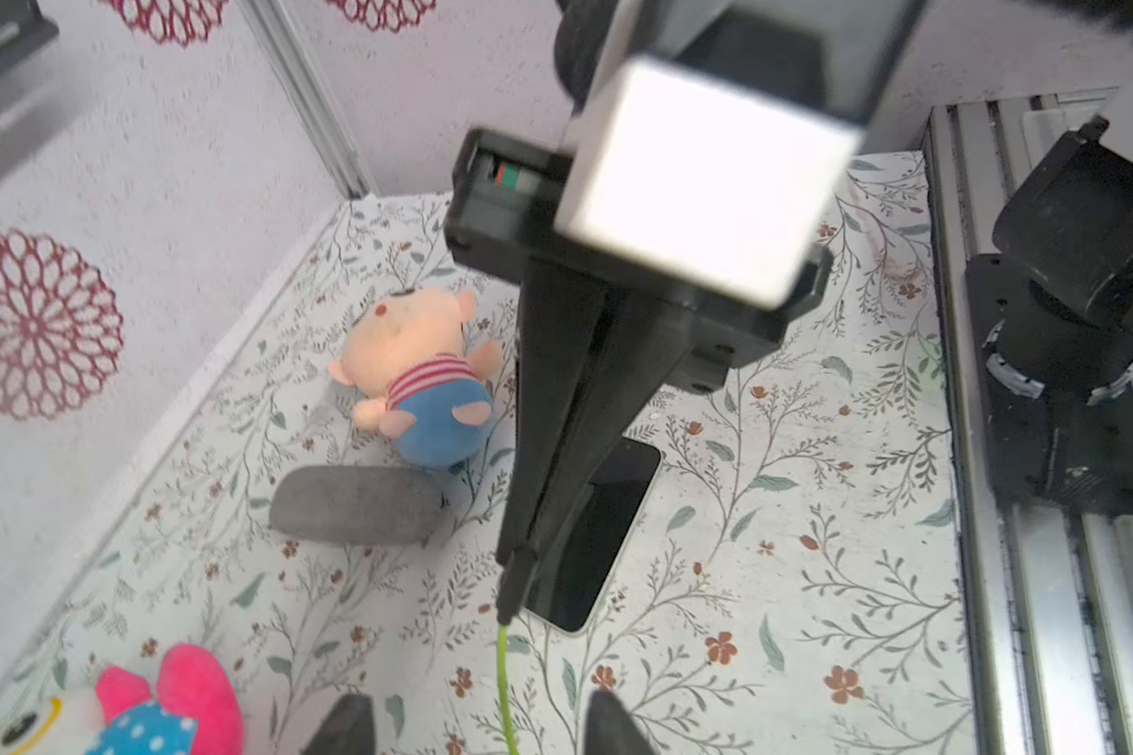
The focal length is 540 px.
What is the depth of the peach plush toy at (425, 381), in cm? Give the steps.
Real size ~ 15.3 cm
Edge pixels: (384, 298), (465, 459)
Size in the image = sqrt((465 - 384)**2 + (459 - 298)**2) = 180 px
Depth = focal length * real size / size in the image = 540 * 15.3 / 180 = 45.9 cm
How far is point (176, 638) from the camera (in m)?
0.463
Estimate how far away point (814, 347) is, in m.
0.430
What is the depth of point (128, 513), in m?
0.569
